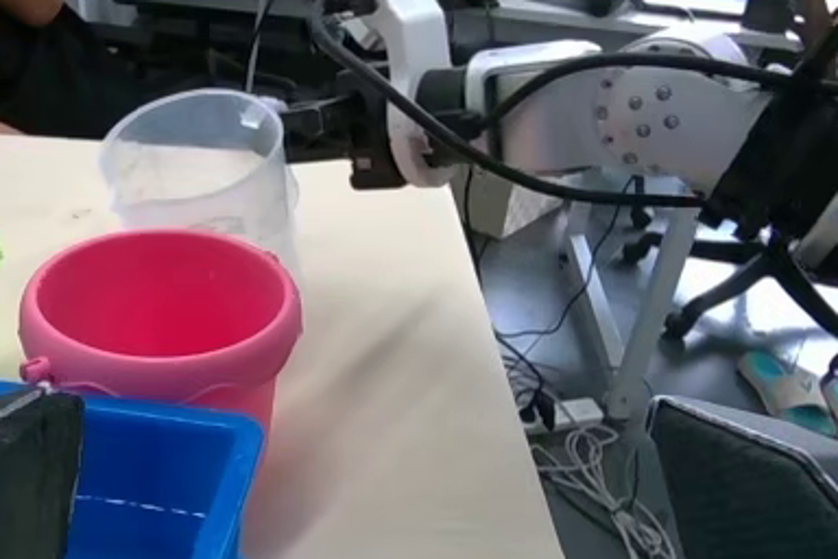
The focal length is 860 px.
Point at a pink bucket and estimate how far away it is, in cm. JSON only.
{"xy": [164, 317], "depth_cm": 40.2}
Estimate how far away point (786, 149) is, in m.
0.35
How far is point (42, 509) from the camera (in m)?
0.08
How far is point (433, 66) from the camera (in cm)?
41.0
